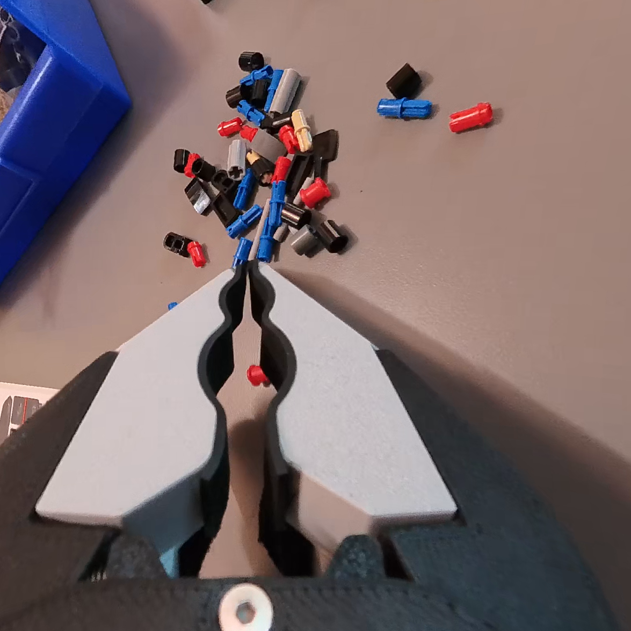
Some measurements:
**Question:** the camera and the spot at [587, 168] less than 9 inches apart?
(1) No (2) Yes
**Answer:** 2

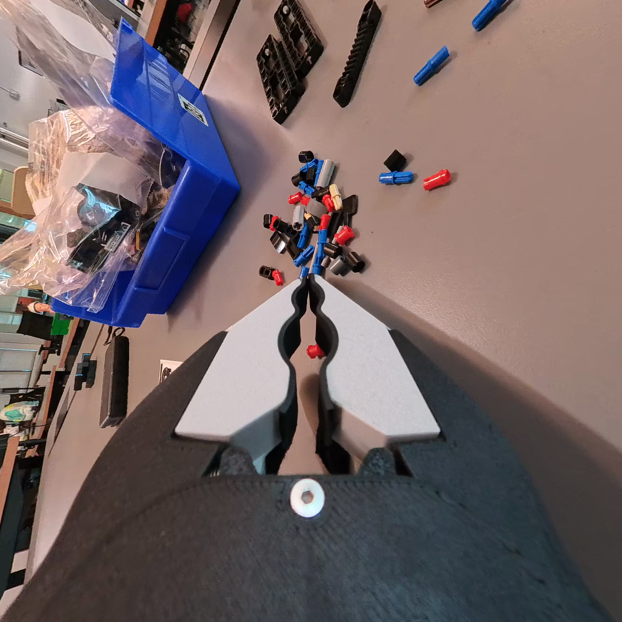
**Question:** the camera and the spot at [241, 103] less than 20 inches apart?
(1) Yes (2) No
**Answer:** 1

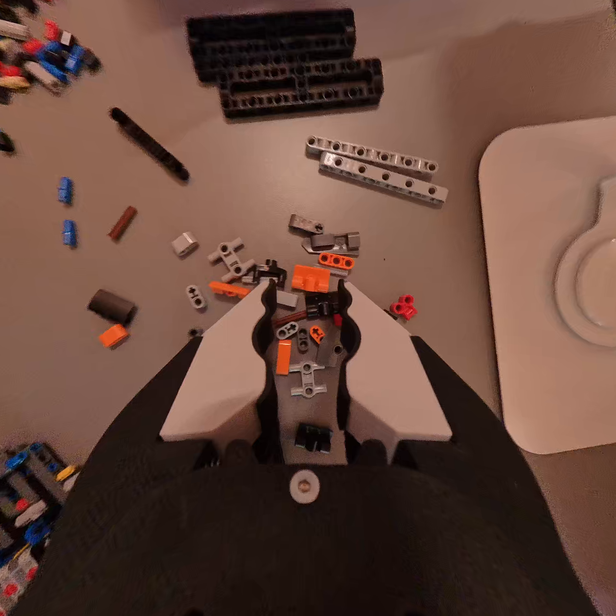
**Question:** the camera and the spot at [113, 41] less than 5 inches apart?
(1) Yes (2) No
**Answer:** 2

